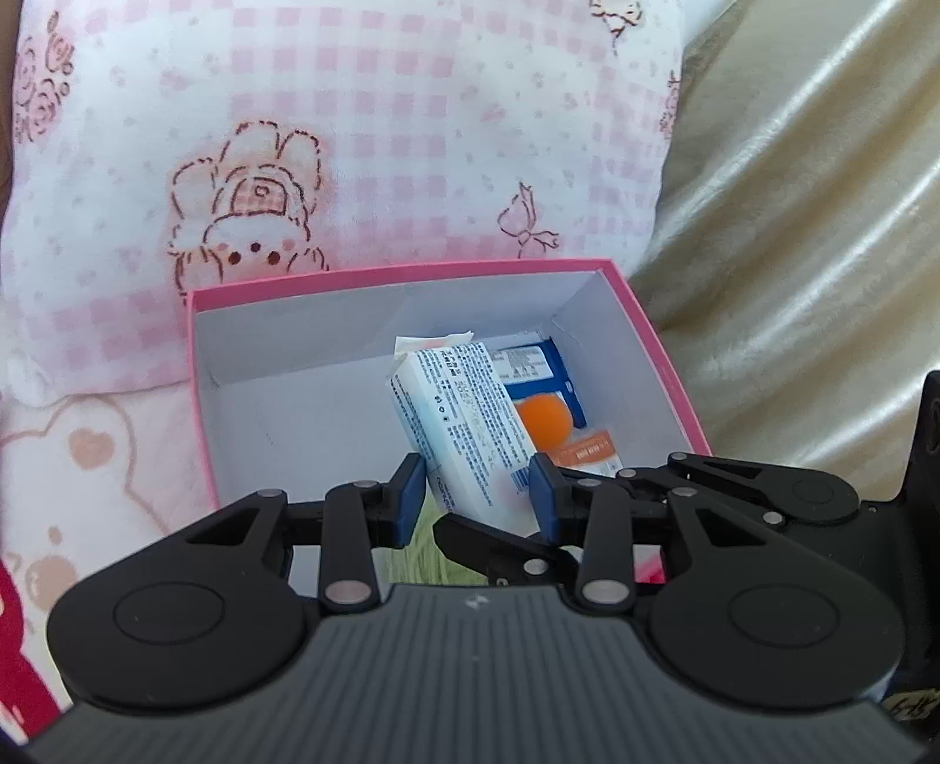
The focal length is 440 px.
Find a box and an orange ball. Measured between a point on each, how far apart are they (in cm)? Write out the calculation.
Box: pixel (288, 359), depth ≈ 26.8 cm
Orange ball: pixel (546, 417), depth ≈ 28.9 cm
Difference across the image ≈ 17.3 cm
Depth difference = 28.9 - 26.8 = 2.1 cm
Distance = √(difference across the image² + depth difference²) = √(17.3² + 2.1²) = 17.4 cm
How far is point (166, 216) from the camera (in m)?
0.191
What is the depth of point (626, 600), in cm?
5.6
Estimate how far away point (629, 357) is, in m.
0.316
